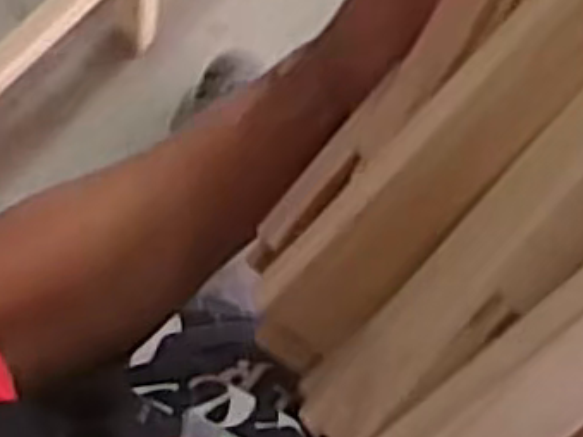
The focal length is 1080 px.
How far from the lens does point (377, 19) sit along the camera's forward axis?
1.601 ft

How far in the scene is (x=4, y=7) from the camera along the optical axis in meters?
1.425

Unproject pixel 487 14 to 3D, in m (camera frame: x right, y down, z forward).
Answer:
(0.081, -0.083, 0.452)

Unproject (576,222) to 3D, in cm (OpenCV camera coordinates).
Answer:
(11.2, 0.2, 42.6)

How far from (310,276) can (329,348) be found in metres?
0.036

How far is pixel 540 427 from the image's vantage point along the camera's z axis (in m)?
0.412

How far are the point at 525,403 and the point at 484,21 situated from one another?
15.9 cm

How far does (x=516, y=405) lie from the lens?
0.404 metres

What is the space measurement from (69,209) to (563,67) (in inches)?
8.38

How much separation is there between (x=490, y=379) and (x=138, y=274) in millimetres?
170

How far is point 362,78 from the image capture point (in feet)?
1.632

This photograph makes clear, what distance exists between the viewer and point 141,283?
1.605 ft

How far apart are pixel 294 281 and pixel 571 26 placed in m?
0.151

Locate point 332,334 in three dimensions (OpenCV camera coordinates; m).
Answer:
(0.018, 0.050, 0.459)

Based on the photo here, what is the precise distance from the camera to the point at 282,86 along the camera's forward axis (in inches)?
19.71

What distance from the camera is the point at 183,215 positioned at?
49.0 cm

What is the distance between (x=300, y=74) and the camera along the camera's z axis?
1.649 feet
